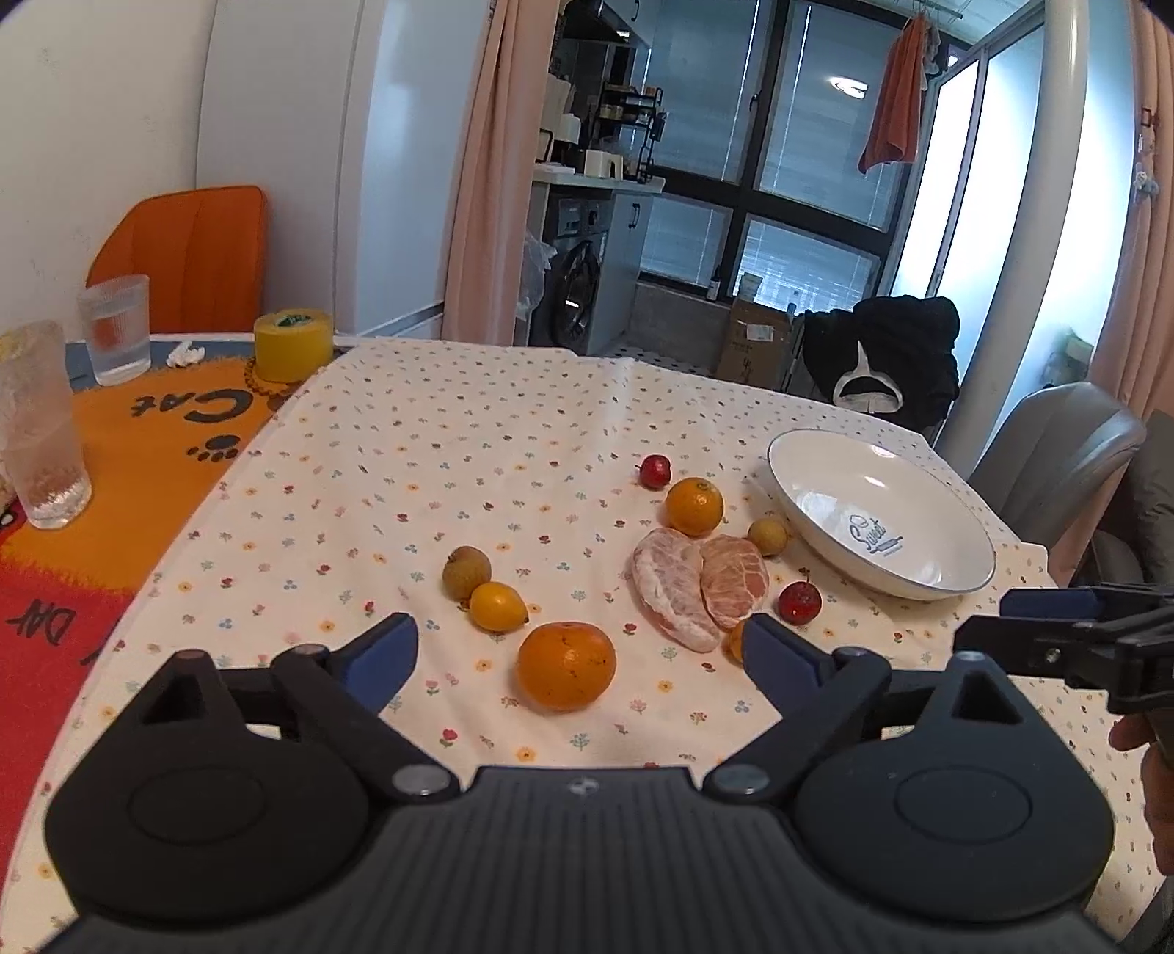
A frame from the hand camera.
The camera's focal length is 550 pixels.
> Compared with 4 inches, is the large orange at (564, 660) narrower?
Yep
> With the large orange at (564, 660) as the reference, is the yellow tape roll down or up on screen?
Up
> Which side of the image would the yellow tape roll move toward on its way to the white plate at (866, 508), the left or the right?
Right
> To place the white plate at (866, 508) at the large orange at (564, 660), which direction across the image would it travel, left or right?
Left
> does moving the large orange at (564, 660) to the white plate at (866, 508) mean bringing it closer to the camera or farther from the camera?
Farther
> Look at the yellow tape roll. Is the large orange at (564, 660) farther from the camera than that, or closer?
Closer
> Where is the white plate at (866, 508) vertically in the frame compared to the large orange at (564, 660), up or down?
Up
